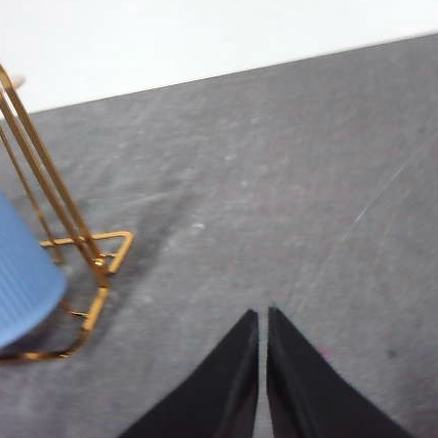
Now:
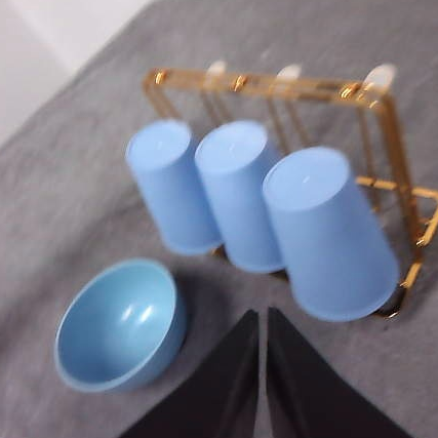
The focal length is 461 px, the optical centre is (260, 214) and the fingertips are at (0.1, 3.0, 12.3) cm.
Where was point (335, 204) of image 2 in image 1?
out of view
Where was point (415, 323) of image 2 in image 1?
[102, 347]
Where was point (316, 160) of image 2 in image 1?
out of view
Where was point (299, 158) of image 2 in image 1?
out of view
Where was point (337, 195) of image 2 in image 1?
out of view
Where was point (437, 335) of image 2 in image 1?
[125, 349]
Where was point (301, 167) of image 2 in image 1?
out of view
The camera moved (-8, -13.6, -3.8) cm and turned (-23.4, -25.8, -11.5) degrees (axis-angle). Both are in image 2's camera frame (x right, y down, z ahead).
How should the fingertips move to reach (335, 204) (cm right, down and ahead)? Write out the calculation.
Same point in image 1: out of view, so can't triangulate
Estimated depth ≈ 27.5 cm
Right of the camera = (x - centre x) × depth / focal length = (335 - 260) × 27.5 / 461 = 4.5 cm
Down from the camera = (y - centre y) × depth / focal length = (204 - 214) × 27.5 / 461 = -0.6 cm
From the fingertips = (right, down, depth) - fingertips = (4.5, -0.6, 27.5) - (0.1, 3.0, 12.3) = (4.4, -3.6, 15.2) cm
Is that point where the fingertips would close? no
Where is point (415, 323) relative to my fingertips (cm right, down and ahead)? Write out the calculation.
Same point in image 1: (102, 347)
Lens distortion: small
With the camera's turn undone = (102, 347) rotated by (23.4, 25.8, 11.5) degrees = (315, 140)
Parallax in y = 140 - 323 = -183 px
Pixels from centre = 140 - 214 = -74 px
Depth = (focal length × move down - pixels from centre × move ahead) / parallax = (461 × (-13.6) - (-74) × (-3.8)) / (-183) = (-6269.6 - 281.2) / (-183) = -6550.8 / (-183) = 35.8 cm
Right of the camera = (x - centre x) × depth / focal length = (415 - 260) × 35.8 / 461 = 12.0 cm
Down from the camera = (y - centre y) × depth / focal length = (323 - 214) × 35.8 / 461 = 8.5 cm
From the fingertips = (right, down, depth) - fingertips = (12.0, 8.5, 35.8) - (0.1, 3.0, 12.3) = (11.9, 5.5, 23.5) cm
Is that point where the fingertips would close? no
